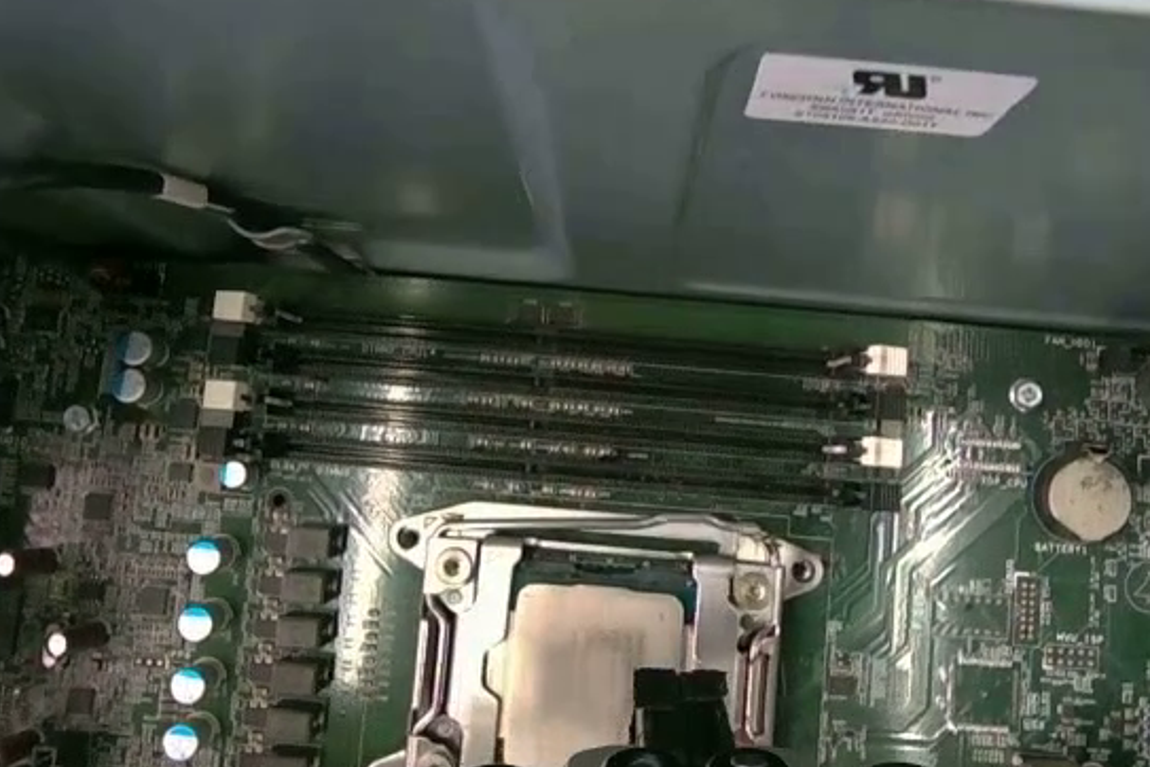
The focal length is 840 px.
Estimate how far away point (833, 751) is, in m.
0.20
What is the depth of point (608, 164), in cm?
12.6
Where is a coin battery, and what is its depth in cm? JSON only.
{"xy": [1081, 492], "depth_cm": 19.7}
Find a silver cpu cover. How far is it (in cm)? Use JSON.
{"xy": [441, 611], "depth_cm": 19.3}
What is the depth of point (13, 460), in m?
0.20
